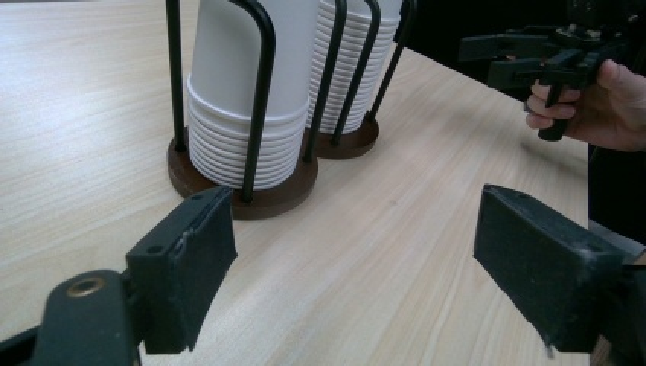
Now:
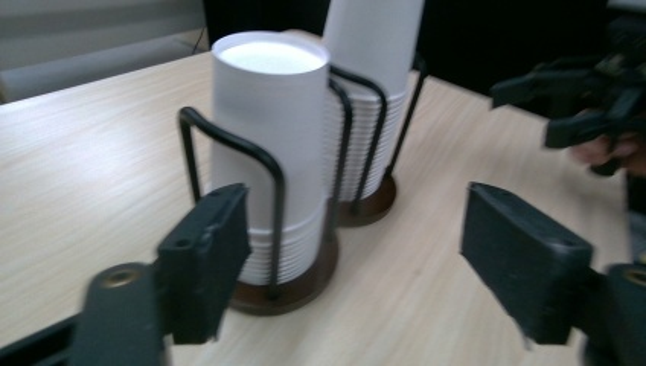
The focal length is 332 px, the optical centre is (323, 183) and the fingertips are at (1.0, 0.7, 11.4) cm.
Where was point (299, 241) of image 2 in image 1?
[280, 139]
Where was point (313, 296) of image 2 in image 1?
[287, 207]
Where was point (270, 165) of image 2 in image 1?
[263, 21]
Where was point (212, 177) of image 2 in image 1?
[193, 67]
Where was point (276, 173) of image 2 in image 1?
[267, 33]
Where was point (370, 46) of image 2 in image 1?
out of view
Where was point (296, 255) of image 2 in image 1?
[275, 156]
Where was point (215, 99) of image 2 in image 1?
out of view
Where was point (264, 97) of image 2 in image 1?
out of view
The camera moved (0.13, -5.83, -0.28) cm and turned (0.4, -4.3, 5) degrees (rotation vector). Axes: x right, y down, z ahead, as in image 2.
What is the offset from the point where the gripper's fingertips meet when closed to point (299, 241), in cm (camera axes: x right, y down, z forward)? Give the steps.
Same point in image 1: (280, 139)
Lens distortion: small
Corrected for the turn = (280, 139) rotated by (-0.4, 4.3, -5) degrees = (302, 144)
Parallax in y = 144 - 241 = -97 px
Pixels from centre = 144 - 183 = -39 px
Depth = (focal length * move down - pixels from centre * move ahead) / parallax = (332 * (-5.83) - (-39) * (-0.28)) / (-97) = (-1935.56 - 10.92) / (-97) = -1946.48 / (-97) = 20.1 cm
Right of the camera = (x - centre x) * depth / focal length = (299 - 323) * 20.1 / 332 = -1.5 cm
Down from the camera = (y - centre y) * depth / focal length = (241 - 183) * 20.1 / 332 = 3.5 cm
Offset = (right, down, depth) - fingertips = (-1.5, 3.5, 20.1) - (1.0, 0.7, 11.4) = (-2.5, 2.8, 8.7) cm
Between the fingers? no
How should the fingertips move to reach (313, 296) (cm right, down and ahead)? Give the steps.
Same point in image 1: (287, 207)
Lens distortion: small
Corrected for the turn = (287, 207) rotated by (-0.4, 4.3, -5) degrees = (314, 211)
Parallax in y = 211 - 296 = -85 px
Pixels from centre = 211 - 183 = 28 px
Depth = (focal length * move down - pixels from centre * move ahead) / parallax = (332 * (-5.83) - 28 * (-0.28)) / (-85) = (-1935.56 - (-7.84)) / (-85) = -1927.72 / (-85) = 22.7 cm
Right of the camera = (x - centre x) * depth / focal length = (313 - 323) * 22.7 / 332 = -0.7 cm
Down from the camera = (y - centre y) * depth / focal length = (296 - 183) * 22.7 / 332 = 7.7 cm
Offset = (right, down, depth) - fingertips = (-0.7, 7.7, 22.7) - (1.0, 0.7, 11.4) = (-1.7, 7.0, 11.3) cm
Between the fingers? no
